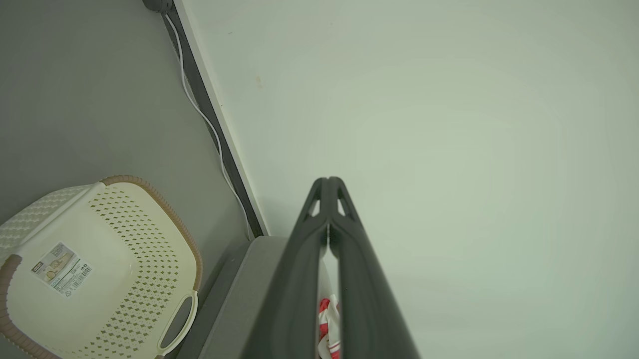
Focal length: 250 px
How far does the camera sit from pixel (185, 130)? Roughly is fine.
23 in.
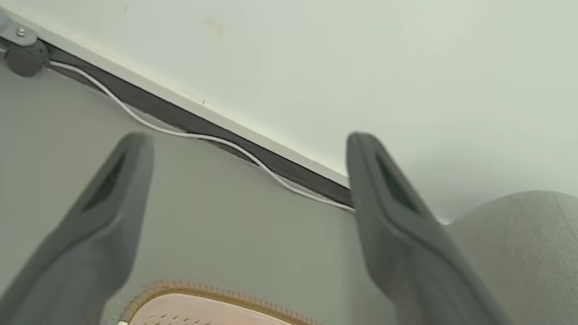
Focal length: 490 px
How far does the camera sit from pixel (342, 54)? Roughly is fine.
27 in.
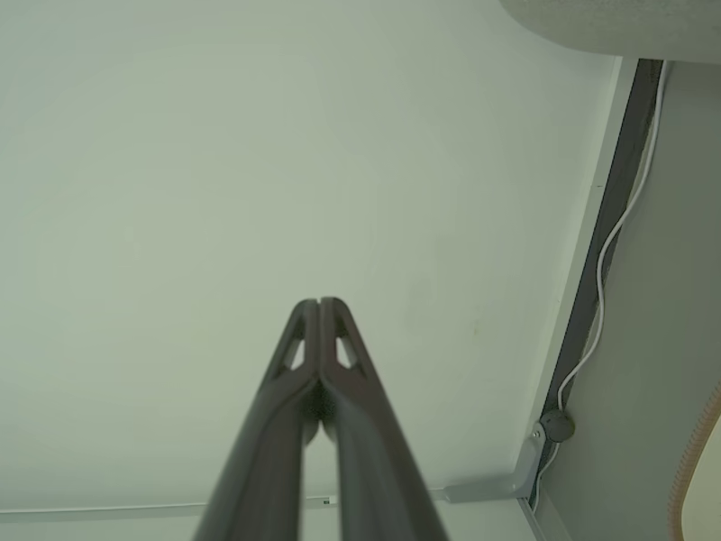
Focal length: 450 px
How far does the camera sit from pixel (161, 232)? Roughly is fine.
24 in.
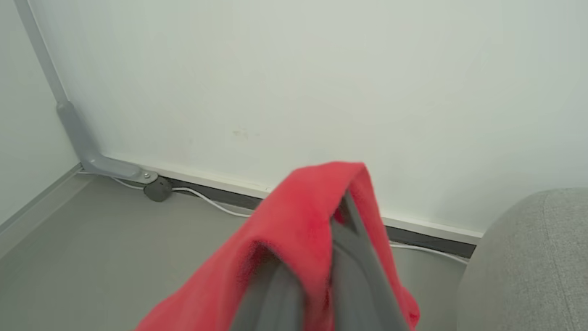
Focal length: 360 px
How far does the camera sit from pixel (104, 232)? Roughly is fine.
29 in.
